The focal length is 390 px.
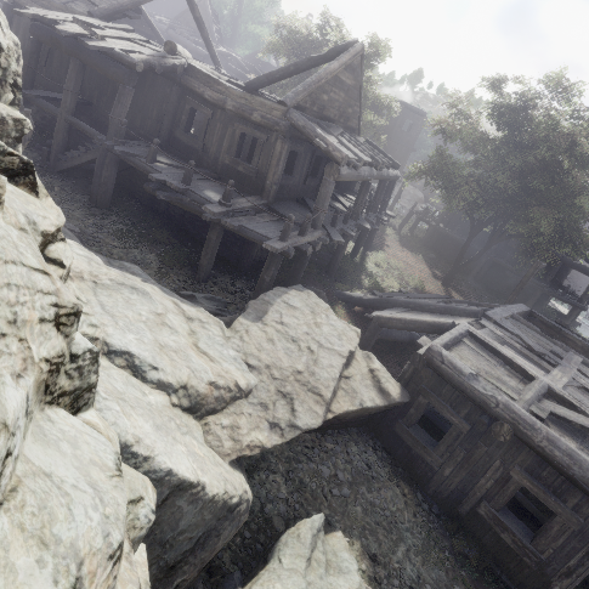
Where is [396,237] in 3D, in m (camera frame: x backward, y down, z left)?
(-31.03, -4.62, -8.19)

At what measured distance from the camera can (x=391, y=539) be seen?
25.9 ft

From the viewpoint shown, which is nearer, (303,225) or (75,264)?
(75,264)

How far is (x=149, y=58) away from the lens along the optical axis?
1231 cm

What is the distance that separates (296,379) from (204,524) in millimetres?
3221

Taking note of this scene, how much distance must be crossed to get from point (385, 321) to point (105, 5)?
53.5 ft

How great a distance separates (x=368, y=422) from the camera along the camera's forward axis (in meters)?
10.3

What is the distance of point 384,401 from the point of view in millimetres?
8841

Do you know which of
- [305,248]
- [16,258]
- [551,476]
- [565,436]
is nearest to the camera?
[16,258]

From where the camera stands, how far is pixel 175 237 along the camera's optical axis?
14.3m

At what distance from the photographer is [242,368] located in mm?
7354

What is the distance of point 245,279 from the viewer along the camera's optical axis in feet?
45.7

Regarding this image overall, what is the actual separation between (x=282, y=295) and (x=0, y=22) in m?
7.37

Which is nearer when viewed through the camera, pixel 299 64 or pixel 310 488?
pixel 310 488

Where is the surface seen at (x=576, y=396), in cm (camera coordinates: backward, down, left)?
(-990, 256, -712)

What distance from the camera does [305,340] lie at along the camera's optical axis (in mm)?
8923

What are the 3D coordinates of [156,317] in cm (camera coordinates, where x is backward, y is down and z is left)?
(-714, 41, 253)

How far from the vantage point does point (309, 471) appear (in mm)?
8319

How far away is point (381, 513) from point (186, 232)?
36.8 feet

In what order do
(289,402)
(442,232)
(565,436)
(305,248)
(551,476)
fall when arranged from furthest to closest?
(442,232) > (305,248) > (565,436) > (551,476) > (289,402)

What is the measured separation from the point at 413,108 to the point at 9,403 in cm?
3657

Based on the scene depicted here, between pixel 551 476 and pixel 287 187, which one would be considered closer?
pixel 551 476

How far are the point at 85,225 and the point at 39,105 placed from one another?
5461mm
